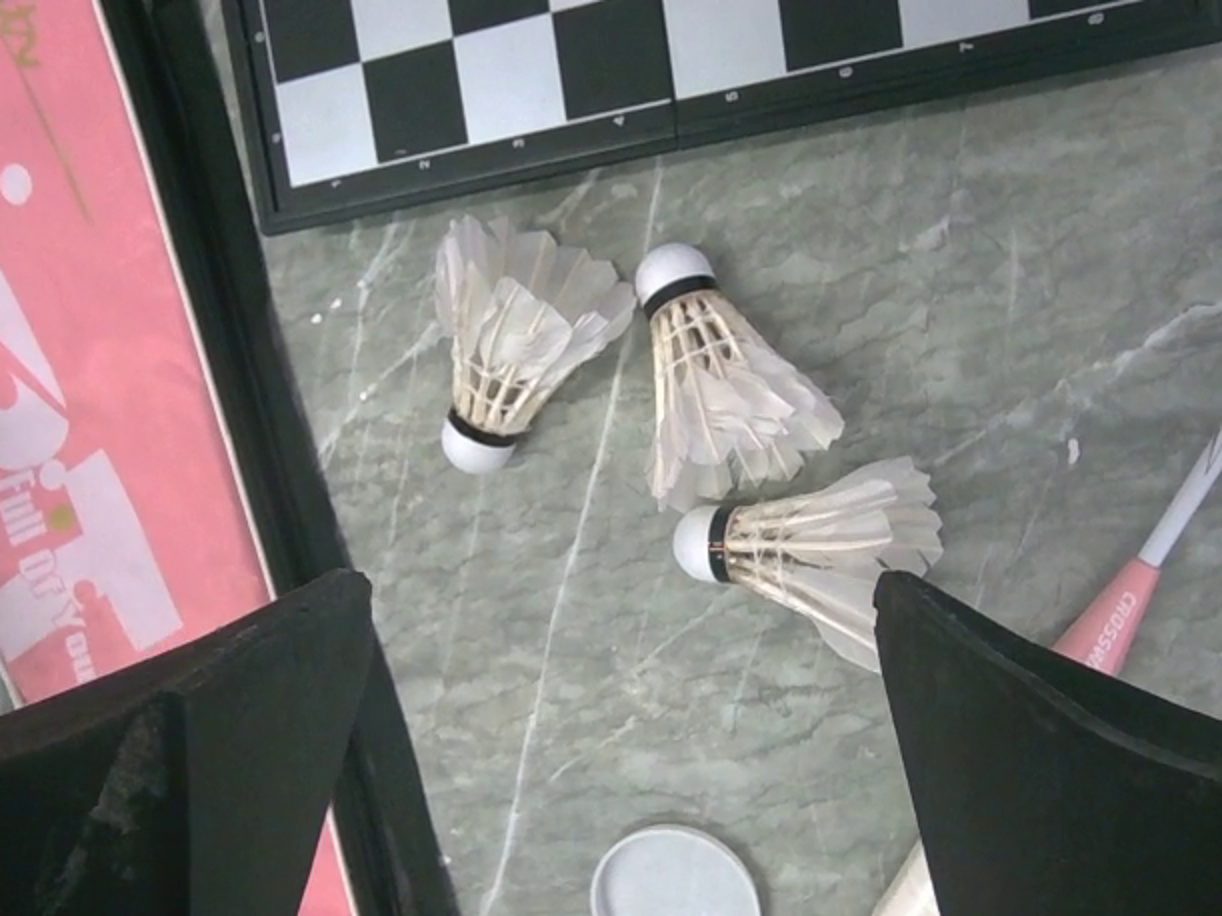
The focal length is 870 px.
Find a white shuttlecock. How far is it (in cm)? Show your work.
Pixel: (531, 301)
Endpoints: (436, 277), (557, 387)
Size in the image = sqrt((557 - 436)^2 + (387 - 277)^2) = 164 px
Actual size: about 5.2 cm
Depth = focal length * actual size / size in the image = 870 * 5.2 / 164 = 27.6 cm
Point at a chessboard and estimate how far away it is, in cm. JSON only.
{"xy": [419, 101], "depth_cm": 29.7}
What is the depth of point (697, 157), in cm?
29.9
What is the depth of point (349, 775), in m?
0.353
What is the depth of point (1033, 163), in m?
0.275
